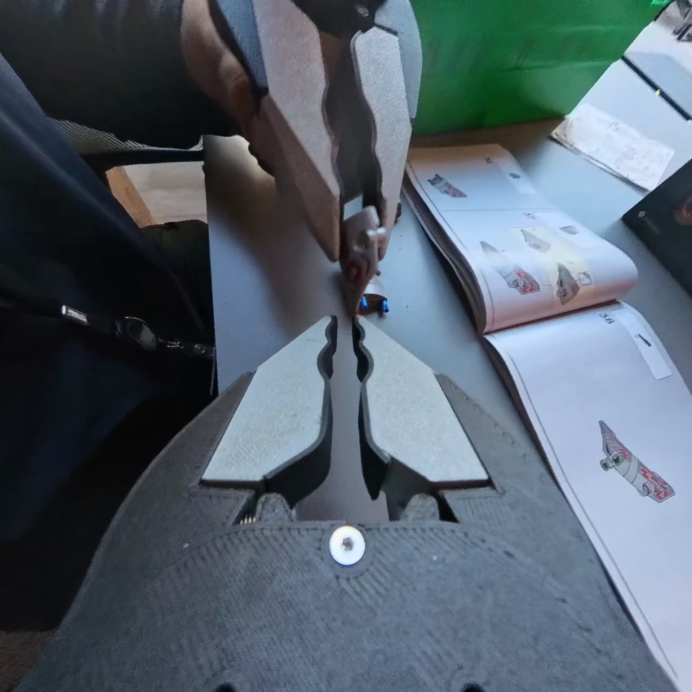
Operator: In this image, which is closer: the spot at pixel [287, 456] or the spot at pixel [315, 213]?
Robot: spot at pixel [287, 456]
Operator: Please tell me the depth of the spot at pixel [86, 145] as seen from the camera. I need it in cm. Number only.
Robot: 31.1
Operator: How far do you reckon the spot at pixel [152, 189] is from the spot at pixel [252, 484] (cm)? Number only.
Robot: 153.2
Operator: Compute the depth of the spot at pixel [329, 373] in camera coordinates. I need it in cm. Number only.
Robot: 12.0
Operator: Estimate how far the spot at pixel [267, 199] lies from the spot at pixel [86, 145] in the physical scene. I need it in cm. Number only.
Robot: 25.4
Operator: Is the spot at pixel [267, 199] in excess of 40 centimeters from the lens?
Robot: No.
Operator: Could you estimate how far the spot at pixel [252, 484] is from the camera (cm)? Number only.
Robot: 6.3
